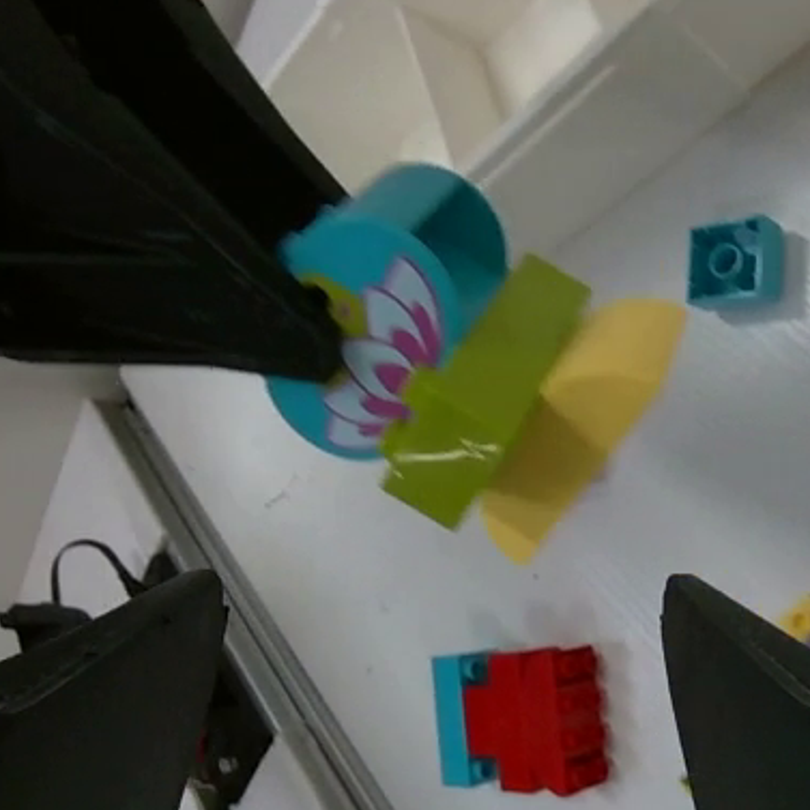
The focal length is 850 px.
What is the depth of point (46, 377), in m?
0.73
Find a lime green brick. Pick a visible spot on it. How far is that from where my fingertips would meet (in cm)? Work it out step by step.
Where the fingertips would meet: pixel (439, 590), depth ~ 14.9 cm
Lime green brick: pixel (469, 407), depth ~ 15.8 cm
Ahead = object depth - fingertip depth = 15.8 - 14.9 = 0.9 cm
Right of the fingertips ~ 0.5 cm
Down from the fingertips ~ -3.3 cm
Straight-line distance = sqrt(ahead**2 + right**2 + down**2) = sqrt(0.9**2 + 0.5**2 + (-3.3)**2) = 3.5 cm
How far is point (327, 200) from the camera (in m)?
0.20
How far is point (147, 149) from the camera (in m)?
0.16
